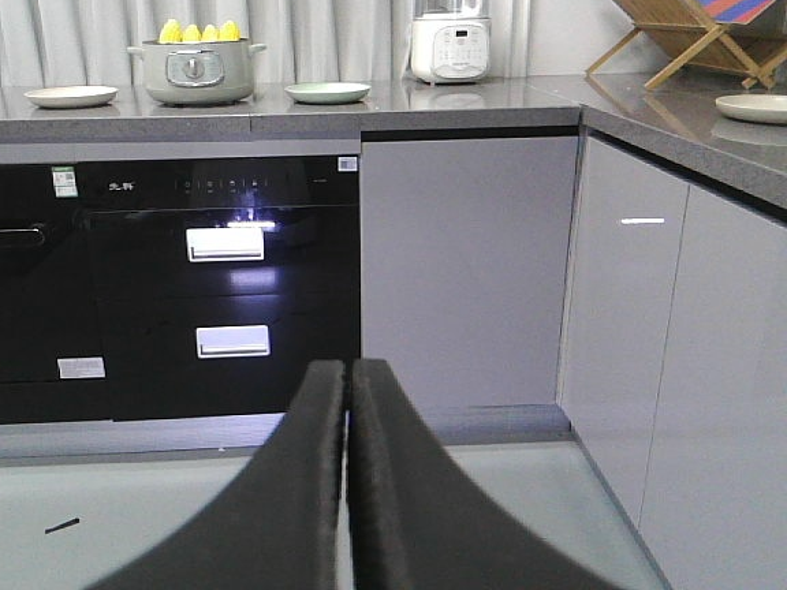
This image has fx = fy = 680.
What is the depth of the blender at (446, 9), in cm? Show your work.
Actual span ~ 20.9 cm
Edge pixels: (414, 9), (487, 9)
Span in pixels = 487 - 414 = 73 px
Depth = focal length * actual span / span in pixels = 680 * 20.9 / 73 = 194.7 cm
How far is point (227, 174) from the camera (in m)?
1.431
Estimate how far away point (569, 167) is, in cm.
145.1
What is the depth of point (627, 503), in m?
1.276
